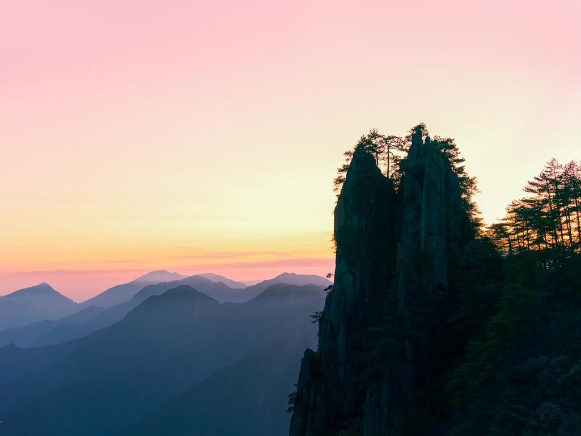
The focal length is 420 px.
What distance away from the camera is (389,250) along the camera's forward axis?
6939cm

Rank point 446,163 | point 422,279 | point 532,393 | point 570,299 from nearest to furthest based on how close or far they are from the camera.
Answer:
point 532,393 → point 570,299 → point 422,279 → point 446,163

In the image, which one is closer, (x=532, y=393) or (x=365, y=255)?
(x=532, y=393)

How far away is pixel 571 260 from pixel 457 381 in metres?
21.3

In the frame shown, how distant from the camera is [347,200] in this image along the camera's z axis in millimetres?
72852

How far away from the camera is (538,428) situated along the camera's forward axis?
107 feet

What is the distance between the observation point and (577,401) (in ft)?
109

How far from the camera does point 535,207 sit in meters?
69.6

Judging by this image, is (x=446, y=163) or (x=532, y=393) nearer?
(x=532, y=393)

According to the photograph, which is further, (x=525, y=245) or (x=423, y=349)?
(x=525, y=245)

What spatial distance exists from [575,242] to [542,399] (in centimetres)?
4217

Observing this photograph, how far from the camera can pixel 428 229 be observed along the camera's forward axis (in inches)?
2382

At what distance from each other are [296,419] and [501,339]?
37.8 meters

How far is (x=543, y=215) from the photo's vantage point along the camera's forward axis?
65.5 metres

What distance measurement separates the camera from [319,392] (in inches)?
2624

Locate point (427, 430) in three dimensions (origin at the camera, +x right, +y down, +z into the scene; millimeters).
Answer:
(15086, 23209, 45926)

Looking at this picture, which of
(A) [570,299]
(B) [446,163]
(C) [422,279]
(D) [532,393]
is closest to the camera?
(D) [532,393]

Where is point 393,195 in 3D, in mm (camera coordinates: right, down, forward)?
(17767, -3882, 71720)

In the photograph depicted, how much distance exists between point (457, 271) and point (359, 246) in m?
16.9

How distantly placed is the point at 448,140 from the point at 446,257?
27152 millimetres

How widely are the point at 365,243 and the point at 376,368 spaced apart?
21.3 m

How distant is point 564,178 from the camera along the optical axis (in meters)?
67.8

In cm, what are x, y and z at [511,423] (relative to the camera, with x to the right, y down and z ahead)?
(1836, 1699, 3485)
